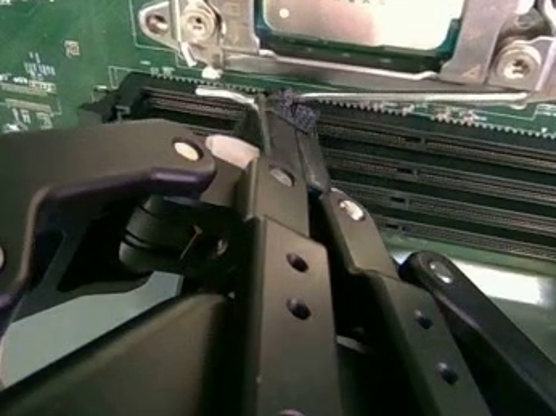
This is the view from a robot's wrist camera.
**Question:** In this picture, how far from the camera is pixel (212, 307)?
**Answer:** approx. 8.9 cm

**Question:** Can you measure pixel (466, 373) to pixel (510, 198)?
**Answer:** approx. 8.3 cm

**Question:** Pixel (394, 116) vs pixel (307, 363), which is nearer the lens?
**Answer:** pixel (307, 363)

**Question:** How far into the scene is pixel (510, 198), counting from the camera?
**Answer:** approx. 16.3 cm

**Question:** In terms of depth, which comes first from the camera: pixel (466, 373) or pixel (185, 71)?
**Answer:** pixel (466, 373)

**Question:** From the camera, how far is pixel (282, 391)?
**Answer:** approx. 7.1 cm

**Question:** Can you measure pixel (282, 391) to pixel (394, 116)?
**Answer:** approx. 9.9 cm

